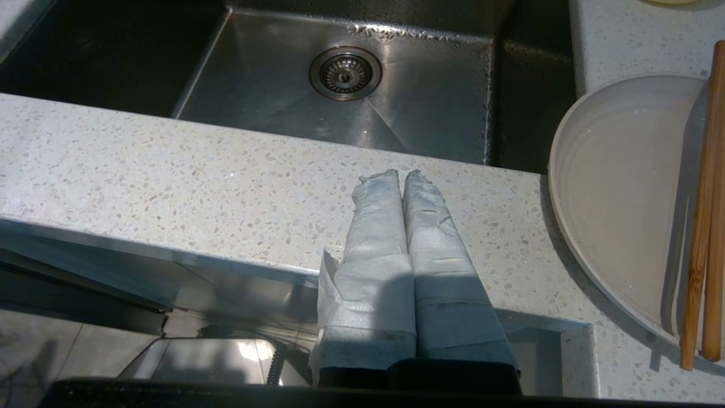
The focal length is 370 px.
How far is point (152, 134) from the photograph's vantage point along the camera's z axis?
0.279m

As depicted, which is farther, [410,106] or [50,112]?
[410,106]

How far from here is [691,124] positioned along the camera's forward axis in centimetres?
25.9

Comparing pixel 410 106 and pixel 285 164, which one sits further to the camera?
pixel 410 106

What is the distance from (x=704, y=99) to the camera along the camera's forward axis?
10.12 inches

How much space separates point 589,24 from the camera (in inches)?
13.09

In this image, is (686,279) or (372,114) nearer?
(686,279)

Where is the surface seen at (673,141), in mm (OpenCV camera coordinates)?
(218, -44, 257)

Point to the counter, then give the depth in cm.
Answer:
[170,170], 26.6 cm

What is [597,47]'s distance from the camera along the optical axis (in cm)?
31.8

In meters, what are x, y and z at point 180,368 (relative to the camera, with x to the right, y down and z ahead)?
(-0.394, 0.350, 0.783)

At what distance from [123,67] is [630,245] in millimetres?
554

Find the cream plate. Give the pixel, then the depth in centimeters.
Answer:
(618, 198), 24.5 centimeters

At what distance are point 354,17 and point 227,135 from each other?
0.456m

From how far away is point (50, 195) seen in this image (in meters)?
0.258

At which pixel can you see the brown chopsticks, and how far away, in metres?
(702, 227), 0.212 metres

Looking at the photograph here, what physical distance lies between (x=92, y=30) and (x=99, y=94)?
69 mm

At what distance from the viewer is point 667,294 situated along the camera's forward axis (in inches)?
8.61

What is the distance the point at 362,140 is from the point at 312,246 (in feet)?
1.095

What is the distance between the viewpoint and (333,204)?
0.253 meters
